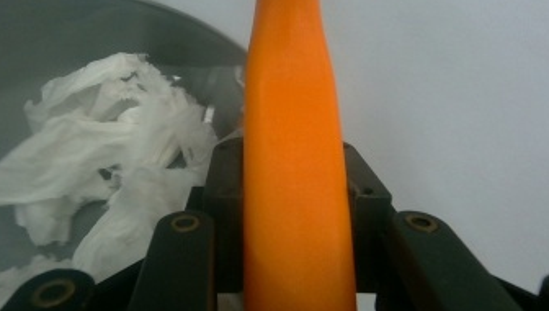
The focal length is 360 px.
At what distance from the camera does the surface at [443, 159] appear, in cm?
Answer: 16.9
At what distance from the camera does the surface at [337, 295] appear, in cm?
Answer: 7.1
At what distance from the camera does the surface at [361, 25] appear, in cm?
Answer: 19.1
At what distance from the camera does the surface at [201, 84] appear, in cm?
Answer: 16.1
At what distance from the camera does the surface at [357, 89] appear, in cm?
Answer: 17.7
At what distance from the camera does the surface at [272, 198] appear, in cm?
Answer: 7.6
